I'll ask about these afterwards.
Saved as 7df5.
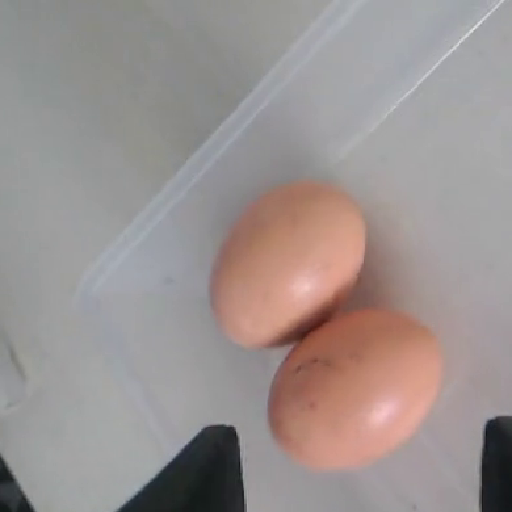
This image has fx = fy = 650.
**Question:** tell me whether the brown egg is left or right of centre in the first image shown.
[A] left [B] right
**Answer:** B

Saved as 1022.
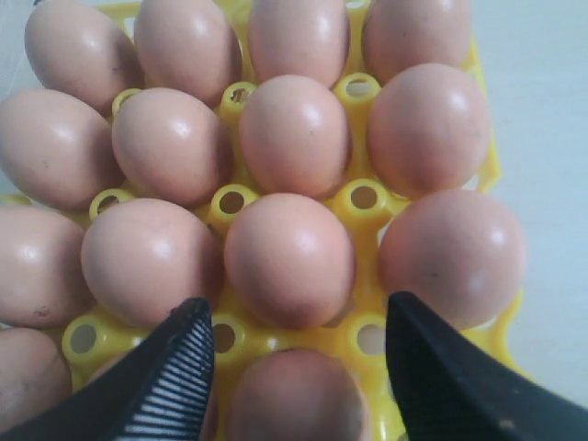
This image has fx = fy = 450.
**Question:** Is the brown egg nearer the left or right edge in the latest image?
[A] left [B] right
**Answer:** B

